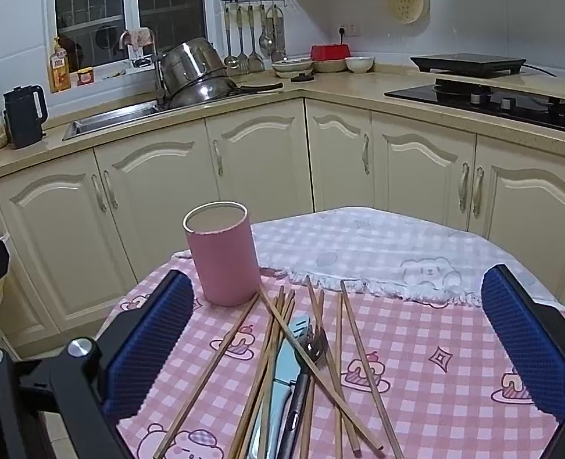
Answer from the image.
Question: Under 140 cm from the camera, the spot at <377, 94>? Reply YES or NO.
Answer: YES

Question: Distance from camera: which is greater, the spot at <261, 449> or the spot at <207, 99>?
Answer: The spot at <207, 99>

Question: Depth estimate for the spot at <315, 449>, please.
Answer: 26.7 cm

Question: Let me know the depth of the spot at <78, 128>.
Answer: 131.7 cm

